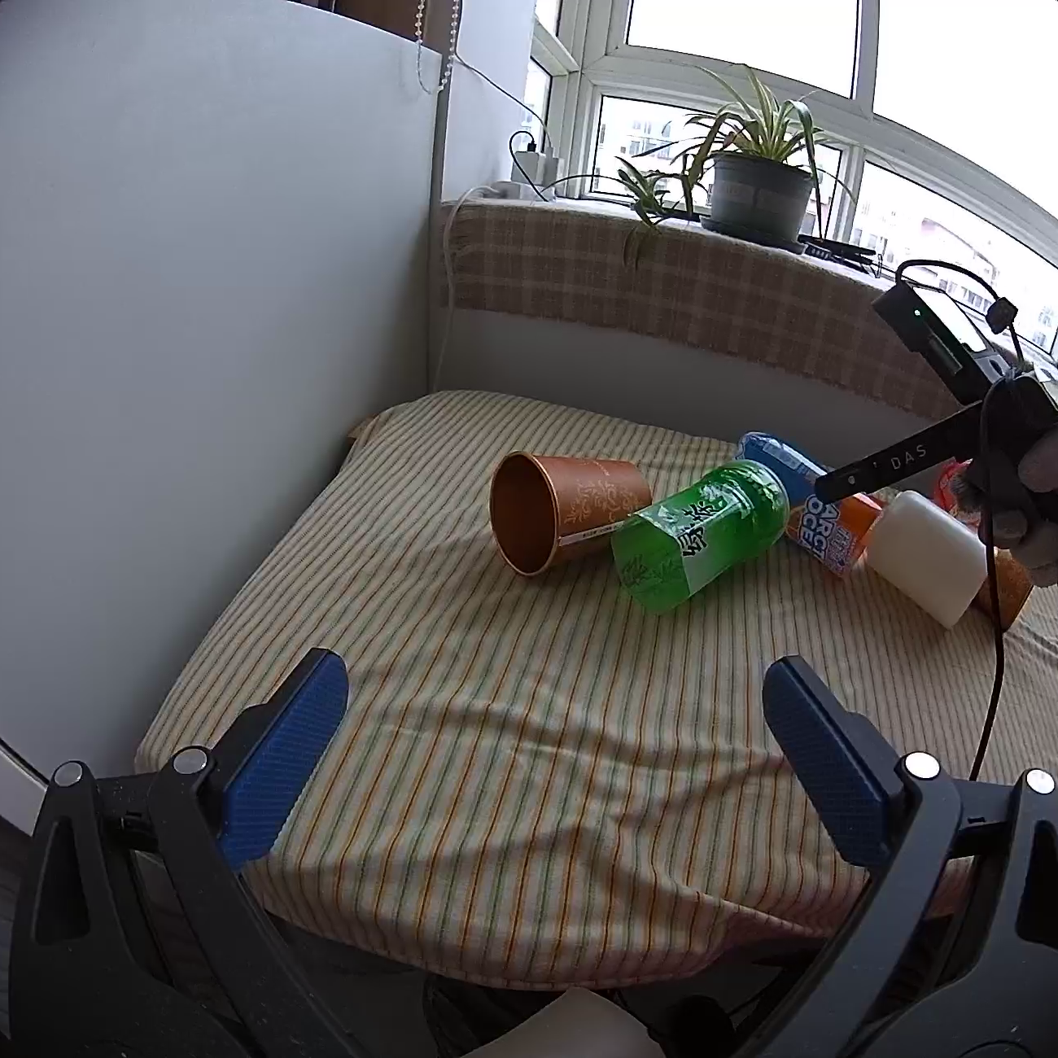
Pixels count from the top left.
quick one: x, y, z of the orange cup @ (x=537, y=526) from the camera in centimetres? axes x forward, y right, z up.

(32.5, -0.9, -0.6)

